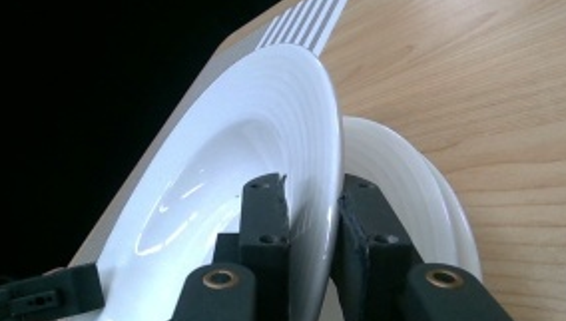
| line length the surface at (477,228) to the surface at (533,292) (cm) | 3.3 |
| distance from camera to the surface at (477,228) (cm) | 16.3 |
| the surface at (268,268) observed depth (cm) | 7.6 |
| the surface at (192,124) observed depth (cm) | 22.2 |
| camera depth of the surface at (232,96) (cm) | 19.8 |
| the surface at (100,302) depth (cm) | 22.1 |
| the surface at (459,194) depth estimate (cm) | 17.9 |
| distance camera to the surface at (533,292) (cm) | 13.4 |
